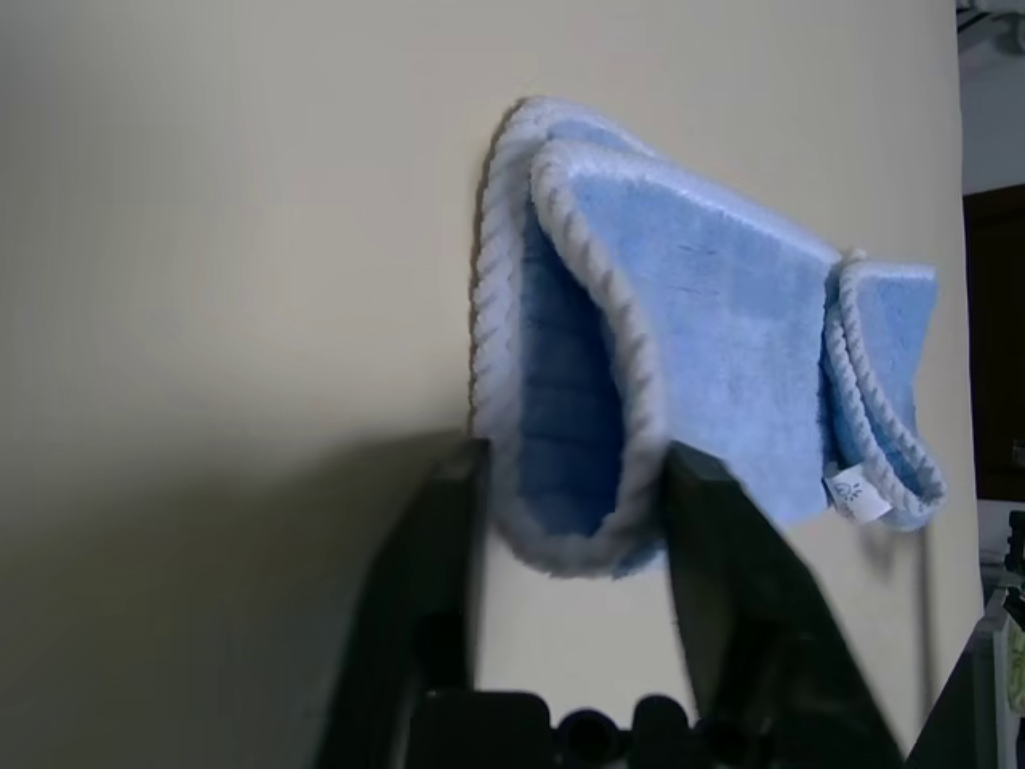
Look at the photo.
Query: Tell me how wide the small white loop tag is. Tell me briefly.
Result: roughly 0.016 m
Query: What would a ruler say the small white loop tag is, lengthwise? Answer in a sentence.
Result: It comes to about 0.024 m.
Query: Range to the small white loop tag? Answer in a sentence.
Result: The camera is 0.247 m from the small white loop tag.
